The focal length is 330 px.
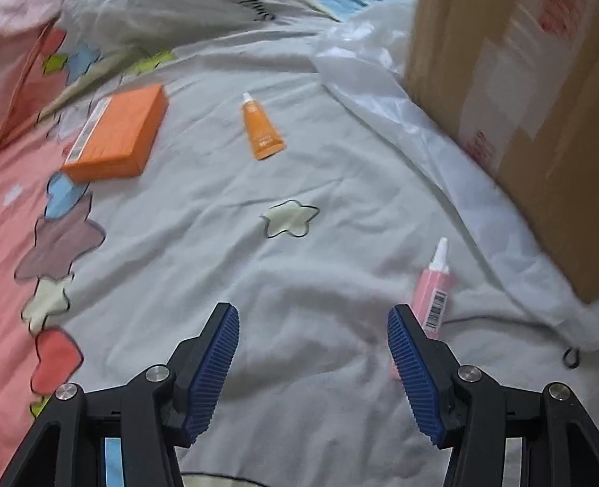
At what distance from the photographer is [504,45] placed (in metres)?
0.13

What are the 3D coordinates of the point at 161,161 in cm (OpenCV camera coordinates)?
(-11.0, -6.4, 23.9)

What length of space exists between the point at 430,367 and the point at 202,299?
128 millimetres

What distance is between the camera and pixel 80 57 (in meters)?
0.31

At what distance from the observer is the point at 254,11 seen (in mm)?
367

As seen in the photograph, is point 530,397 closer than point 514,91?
Yes

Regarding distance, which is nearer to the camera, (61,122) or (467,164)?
(467,164)

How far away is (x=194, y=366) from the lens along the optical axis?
8.3 centimetres

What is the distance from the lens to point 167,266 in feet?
0.61

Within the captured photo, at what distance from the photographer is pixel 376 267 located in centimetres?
17.2

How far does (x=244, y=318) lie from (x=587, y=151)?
197mm

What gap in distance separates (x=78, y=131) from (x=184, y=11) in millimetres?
203

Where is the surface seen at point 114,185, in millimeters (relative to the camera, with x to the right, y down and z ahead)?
(-148, -44, 229)

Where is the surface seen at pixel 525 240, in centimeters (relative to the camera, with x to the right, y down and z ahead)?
(13.8, 0.0, 16.6)

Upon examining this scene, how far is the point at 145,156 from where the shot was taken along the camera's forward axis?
23.7 cm

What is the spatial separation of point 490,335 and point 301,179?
0.15 m

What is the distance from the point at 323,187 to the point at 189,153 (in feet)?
0.37

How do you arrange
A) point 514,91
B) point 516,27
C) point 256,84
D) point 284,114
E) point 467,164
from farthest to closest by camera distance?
point 256,84 → point 284,114 → point 467,164 → point 514,91 → point 516,27

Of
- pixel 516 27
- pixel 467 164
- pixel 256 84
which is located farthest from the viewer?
pixel 256 84

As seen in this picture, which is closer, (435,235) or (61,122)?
(435,235)

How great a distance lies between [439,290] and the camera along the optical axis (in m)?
0.15

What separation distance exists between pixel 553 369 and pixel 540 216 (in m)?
0.09

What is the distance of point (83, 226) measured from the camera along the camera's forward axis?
21.0 centimetres
